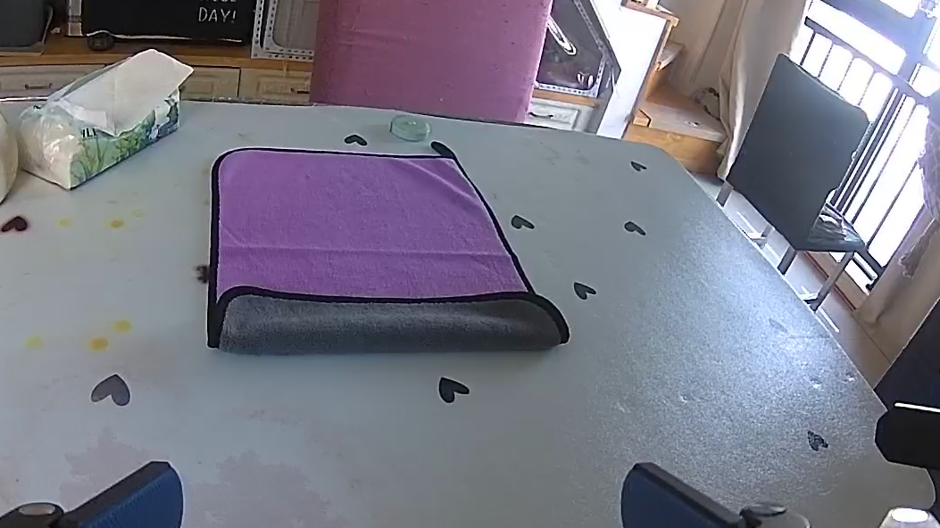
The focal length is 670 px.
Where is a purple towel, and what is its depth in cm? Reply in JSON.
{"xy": [331, 252], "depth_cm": 60.1}
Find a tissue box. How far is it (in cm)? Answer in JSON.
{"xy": [108, 115], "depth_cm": 61.2}
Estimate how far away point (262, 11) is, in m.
2.05
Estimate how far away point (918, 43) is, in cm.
194.4
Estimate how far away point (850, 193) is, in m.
2.39
